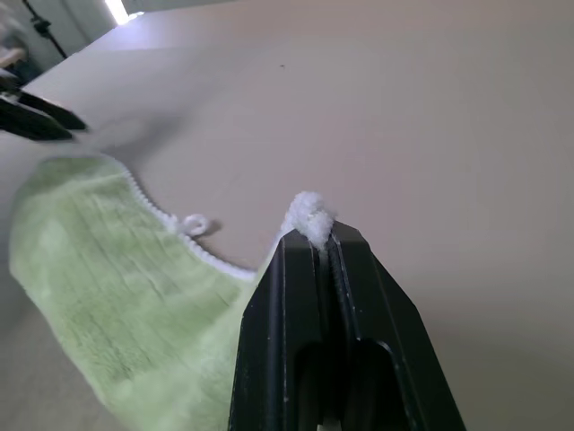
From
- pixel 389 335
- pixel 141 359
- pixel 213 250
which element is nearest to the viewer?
pixel 389 335

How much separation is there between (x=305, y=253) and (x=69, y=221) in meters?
0.237

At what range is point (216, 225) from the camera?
0.784 feet

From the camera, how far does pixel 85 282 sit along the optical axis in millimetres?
199

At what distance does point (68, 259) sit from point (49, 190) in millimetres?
98

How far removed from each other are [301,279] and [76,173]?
30.2 cm

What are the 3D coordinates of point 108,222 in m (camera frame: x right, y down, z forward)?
(-0.121, 0.005, 0.247)

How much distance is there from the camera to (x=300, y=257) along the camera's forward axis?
73 millimetres

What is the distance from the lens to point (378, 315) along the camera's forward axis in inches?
2.42

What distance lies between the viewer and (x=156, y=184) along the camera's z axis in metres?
0.296

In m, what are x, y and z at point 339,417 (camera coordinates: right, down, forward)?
(0.011, 0.038, 0.065)

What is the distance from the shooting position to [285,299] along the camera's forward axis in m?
0.063

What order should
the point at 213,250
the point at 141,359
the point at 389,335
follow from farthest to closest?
1. the point at 213,250
2. the point at 141,359
3. the point at 389,335

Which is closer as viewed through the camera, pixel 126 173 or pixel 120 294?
pixel 120 294

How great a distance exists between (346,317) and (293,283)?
0.011 meters

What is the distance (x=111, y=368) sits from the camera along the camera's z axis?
160mm

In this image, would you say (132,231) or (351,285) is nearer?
(351,285)

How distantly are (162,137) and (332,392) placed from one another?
1.070 ft

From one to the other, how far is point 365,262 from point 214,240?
0.562 ft

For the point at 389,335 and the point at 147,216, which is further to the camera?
the point at 147,216

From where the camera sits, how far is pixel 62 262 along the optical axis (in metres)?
0.226

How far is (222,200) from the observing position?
25.4 centimetres

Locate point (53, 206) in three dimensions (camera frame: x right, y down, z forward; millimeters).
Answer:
(-175, -7, 269)
